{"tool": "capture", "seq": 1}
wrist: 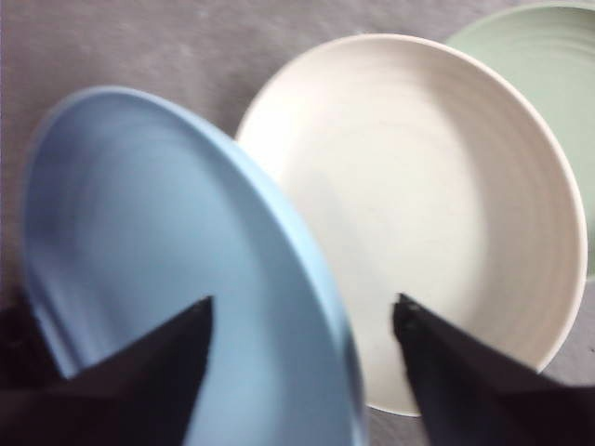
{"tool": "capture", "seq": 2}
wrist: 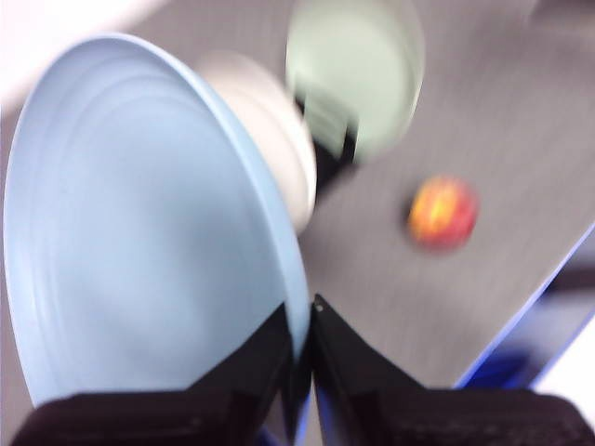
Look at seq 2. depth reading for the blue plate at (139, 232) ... 189 mm.
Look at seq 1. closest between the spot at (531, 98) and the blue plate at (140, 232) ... The blue plate at (140, 232).
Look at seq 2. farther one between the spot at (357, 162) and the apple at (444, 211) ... The spot at (357, 162).
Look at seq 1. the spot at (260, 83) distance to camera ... 361 mm.
